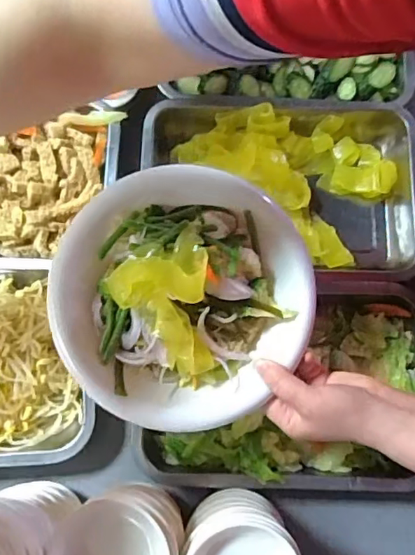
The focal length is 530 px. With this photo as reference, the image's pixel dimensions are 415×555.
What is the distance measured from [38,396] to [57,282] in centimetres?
17.0

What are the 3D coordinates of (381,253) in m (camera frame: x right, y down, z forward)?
(0.196, -0.027, 0.595)

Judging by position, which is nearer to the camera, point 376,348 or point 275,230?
point 275,230

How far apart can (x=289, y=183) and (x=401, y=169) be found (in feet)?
0.435

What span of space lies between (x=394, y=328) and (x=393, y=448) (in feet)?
0.622

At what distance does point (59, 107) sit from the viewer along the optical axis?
33.5cm

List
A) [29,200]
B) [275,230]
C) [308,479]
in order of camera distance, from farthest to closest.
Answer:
[29,200], [308,479], [275,230]

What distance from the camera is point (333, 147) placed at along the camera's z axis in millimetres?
612

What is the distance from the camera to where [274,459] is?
1.649 ft

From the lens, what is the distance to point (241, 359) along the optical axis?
0.444 metres

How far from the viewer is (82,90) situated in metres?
0.324

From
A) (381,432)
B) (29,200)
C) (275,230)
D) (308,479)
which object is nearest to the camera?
(381,432)

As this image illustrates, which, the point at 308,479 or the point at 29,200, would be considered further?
the point at 29,200

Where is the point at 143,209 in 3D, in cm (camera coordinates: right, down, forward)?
(-5.4, -5.7, 45.3)

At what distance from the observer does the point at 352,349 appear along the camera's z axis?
1.807 ft

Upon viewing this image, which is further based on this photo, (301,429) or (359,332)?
(359,332)

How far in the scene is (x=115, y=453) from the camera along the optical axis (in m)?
0.555

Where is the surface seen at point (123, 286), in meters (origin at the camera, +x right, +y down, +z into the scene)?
(-0.064, 0.007, 0.407)

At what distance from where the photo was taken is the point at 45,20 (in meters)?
0.281

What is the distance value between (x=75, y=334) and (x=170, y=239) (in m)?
0.108

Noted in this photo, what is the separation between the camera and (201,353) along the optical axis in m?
0.431

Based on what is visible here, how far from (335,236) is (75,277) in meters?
0.300

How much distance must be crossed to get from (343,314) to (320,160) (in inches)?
7.19
